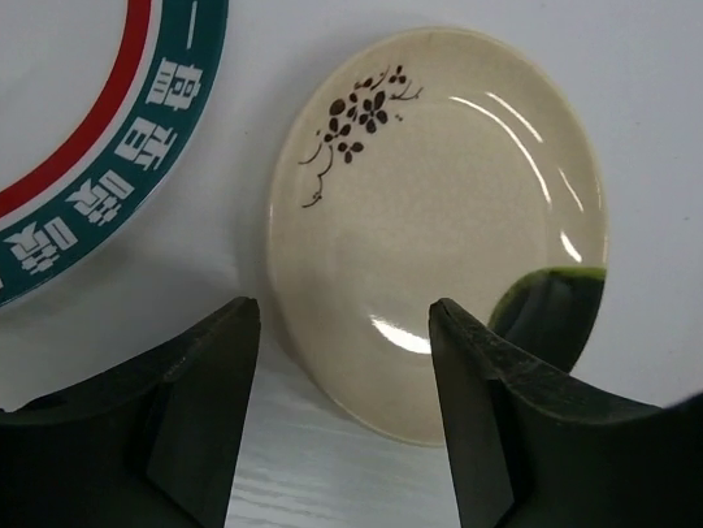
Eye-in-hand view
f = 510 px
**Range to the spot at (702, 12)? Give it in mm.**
approx. 265mm

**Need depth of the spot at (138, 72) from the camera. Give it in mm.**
approx. 136mm

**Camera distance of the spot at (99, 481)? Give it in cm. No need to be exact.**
approx. 6cm

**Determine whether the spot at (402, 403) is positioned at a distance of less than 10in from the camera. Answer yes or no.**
yes

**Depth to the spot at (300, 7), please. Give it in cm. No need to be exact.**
approx. 17cm

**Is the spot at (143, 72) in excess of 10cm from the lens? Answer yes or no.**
yes

